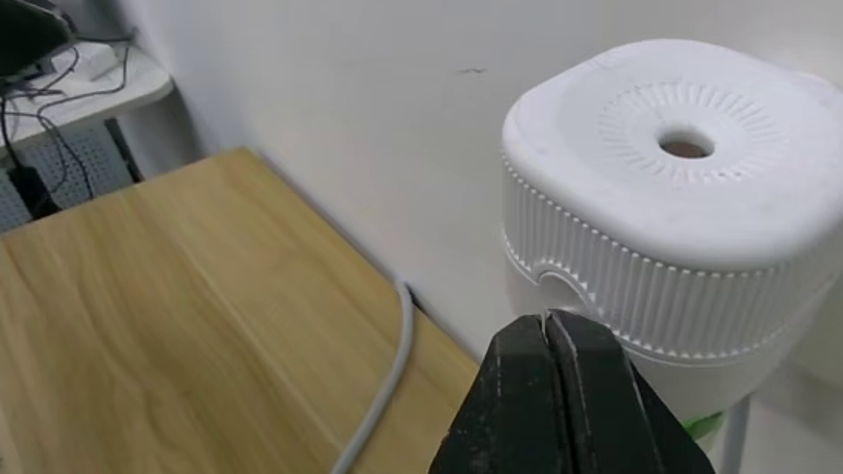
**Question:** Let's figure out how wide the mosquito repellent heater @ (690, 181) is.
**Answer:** I'd put it at 5.9 cm.

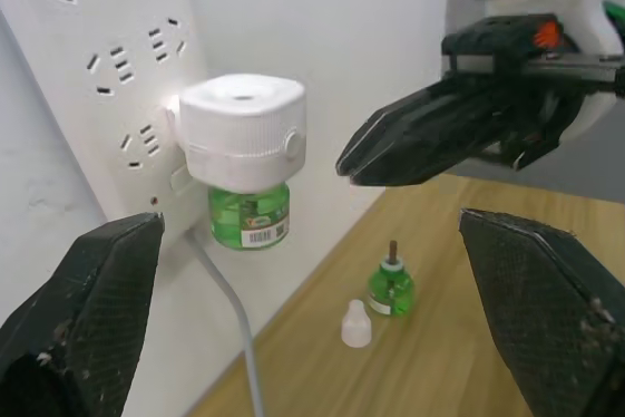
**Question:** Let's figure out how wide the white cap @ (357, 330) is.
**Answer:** I'd put it at 2.5 cm.

